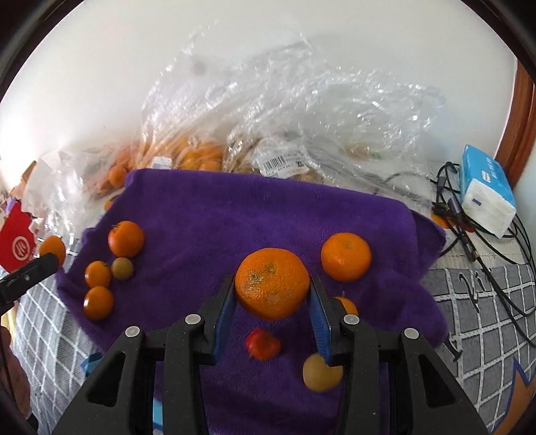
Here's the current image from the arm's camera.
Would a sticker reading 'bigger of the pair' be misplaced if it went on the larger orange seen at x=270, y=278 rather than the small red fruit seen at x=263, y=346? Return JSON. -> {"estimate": "no"}
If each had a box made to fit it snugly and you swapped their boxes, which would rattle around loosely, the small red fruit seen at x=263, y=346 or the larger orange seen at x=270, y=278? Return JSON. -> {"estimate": "the small red fruit"}
